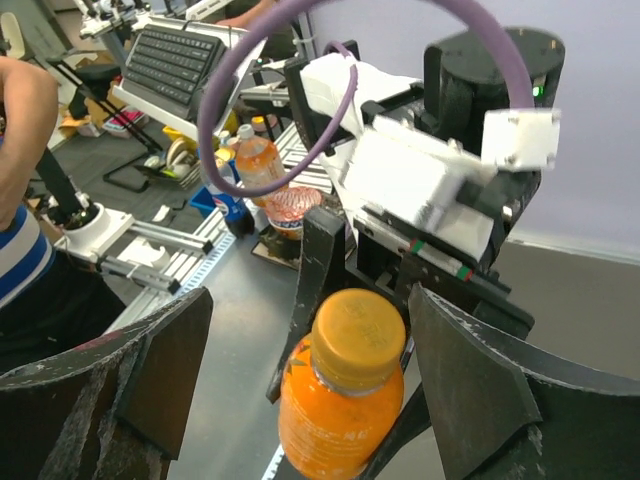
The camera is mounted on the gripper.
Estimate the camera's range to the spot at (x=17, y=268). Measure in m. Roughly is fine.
The depth is 0.83 metres.
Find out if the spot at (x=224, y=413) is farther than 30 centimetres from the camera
yes
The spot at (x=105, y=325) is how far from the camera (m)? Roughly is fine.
It's roughly 1.06 metres from the lens.
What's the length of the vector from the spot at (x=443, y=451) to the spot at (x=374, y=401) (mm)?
66 millimetres
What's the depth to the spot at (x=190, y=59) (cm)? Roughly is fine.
That's 68 centimetres.
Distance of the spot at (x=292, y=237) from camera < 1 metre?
yes
